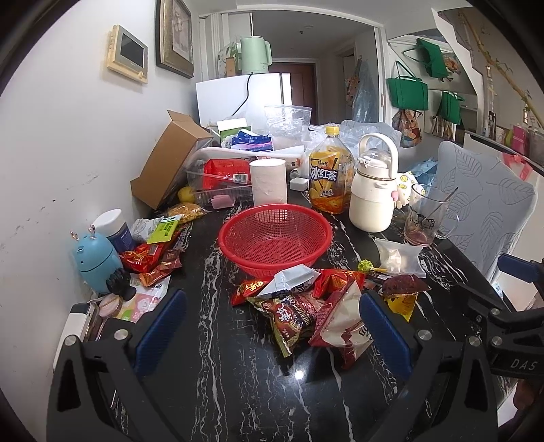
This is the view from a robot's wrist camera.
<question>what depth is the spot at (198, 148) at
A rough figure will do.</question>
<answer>52 centimeters</answer>
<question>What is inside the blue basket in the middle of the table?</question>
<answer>The basket in the middle of the table is red, not blue, and it looks empty.</answer>
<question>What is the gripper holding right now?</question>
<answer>The gripper isn't holding anything; its black fingers are open and empty.</answer>
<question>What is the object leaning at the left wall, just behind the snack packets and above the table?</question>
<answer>It is an open brown cardboard box.</answer>
